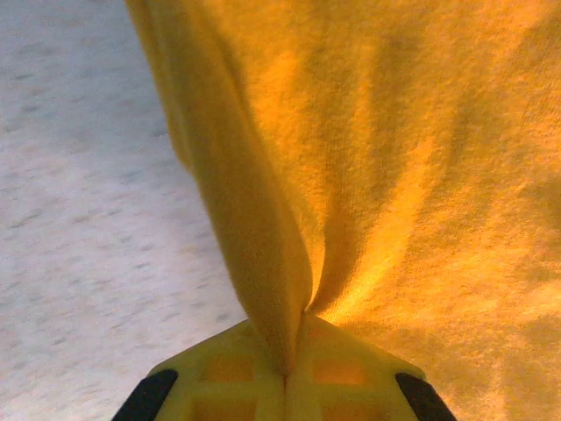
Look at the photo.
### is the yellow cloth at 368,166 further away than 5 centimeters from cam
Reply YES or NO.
YES

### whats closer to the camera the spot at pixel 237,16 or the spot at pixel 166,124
spot at pixel 237,16

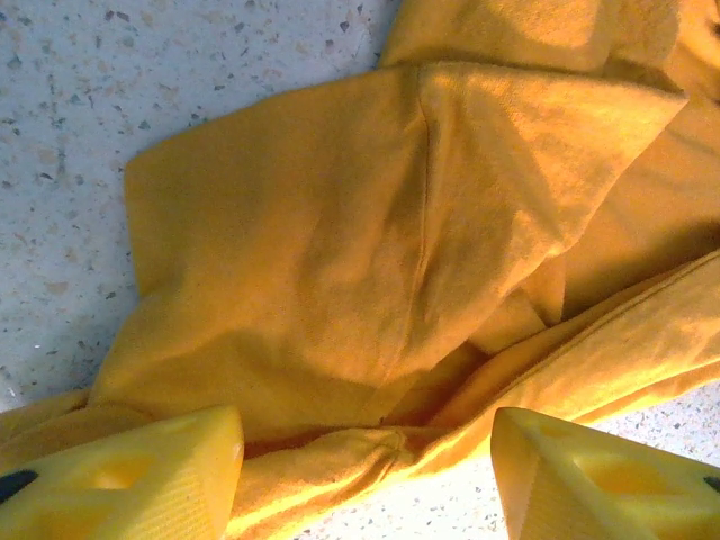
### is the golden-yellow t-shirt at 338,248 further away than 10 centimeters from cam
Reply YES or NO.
YES

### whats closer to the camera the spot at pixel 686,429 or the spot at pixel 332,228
spot at pixel 332,228

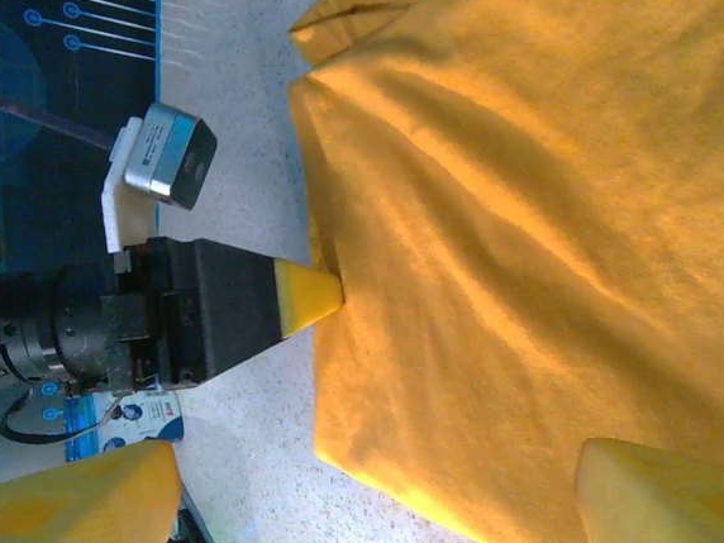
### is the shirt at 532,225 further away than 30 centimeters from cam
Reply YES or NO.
NO

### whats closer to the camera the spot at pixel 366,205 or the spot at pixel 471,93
spot at pixel 471,93

